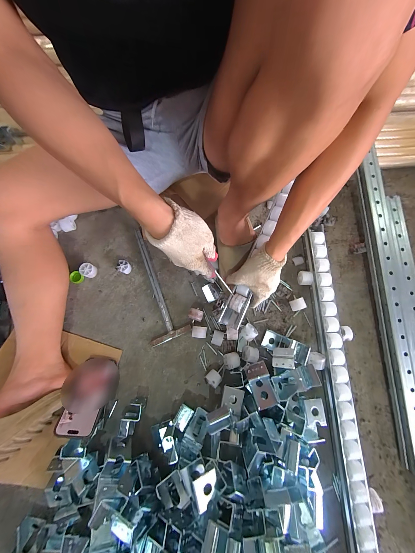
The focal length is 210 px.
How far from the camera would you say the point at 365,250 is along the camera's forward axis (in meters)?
0.54

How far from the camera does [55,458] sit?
0.43m

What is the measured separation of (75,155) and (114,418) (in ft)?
1.72

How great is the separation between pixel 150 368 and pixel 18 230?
0.40 meters

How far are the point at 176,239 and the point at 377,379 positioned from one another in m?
0.57

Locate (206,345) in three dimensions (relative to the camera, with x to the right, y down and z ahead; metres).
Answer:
(-0.002, 0.169, 0.505)

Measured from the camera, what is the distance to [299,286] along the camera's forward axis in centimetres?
53.8

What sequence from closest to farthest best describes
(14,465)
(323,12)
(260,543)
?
(323,12), (260,543), (14,465)

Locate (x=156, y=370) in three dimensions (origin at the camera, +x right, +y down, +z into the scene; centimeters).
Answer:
(-12.2, 22.5, 49.3)

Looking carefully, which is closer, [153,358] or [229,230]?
[229,230]

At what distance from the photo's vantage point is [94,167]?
9.55 inches

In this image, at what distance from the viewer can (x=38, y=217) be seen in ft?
1.40

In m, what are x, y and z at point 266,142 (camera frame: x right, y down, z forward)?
(0.068, -0.154, 0.237)

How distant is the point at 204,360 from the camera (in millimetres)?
499

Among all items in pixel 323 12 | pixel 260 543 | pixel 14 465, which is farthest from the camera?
pixel 14 465

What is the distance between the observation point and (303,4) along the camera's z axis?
0.14 metres

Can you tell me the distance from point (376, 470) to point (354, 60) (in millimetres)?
696

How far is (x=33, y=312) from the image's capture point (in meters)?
0.45

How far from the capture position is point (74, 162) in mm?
243

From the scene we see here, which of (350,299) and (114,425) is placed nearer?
(114,425)

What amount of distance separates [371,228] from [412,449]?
483mm

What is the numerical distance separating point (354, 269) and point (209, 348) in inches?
17.16

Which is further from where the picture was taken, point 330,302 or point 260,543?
point 330,302
